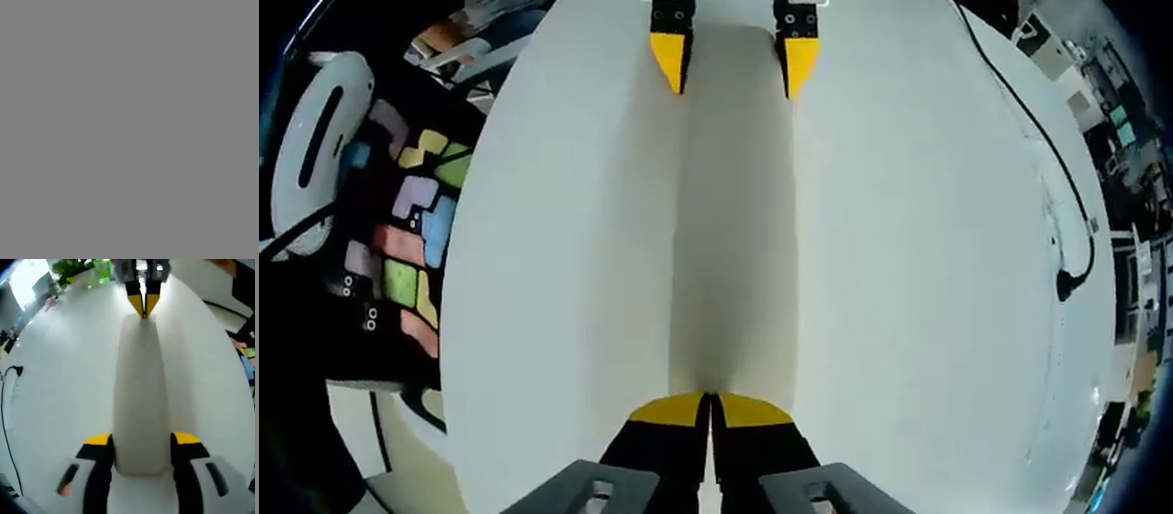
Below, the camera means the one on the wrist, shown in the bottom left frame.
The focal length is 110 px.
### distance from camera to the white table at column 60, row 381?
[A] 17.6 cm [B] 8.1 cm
A

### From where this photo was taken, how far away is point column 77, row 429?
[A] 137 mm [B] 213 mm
A

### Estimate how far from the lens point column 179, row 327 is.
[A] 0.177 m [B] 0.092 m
A

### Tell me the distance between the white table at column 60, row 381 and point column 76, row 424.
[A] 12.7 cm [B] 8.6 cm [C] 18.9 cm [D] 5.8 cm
B

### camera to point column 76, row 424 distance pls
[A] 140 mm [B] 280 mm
A

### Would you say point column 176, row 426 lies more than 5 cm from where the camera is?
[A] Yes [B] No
A

